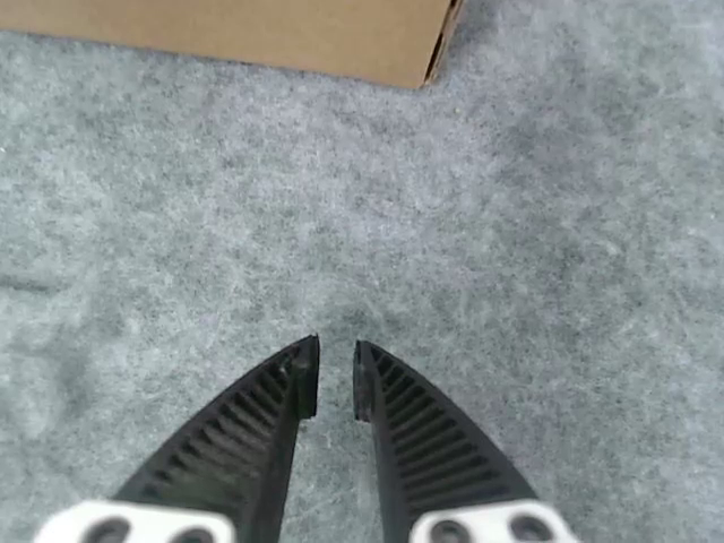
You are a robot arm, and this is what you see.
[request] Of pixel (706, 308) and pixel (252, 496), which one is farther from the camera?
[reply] pixel (706, 308)
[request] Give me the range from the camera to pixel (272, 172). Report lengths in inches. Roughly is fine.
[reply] 6 inches
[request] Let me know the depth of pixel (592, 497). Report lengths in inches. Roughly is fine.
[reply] 6 inches
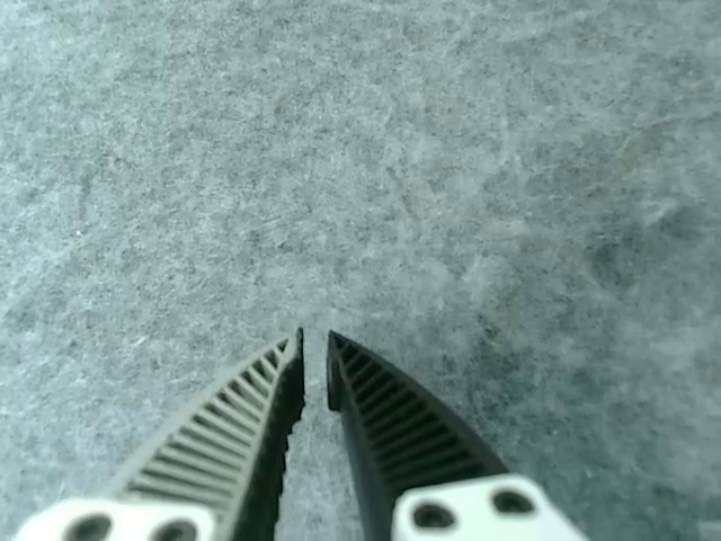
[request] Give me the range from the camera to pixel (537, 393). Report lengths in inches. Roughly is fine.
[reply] 6 inches
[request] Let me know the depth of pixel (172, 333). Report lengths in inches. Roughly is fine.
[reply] 7 inches
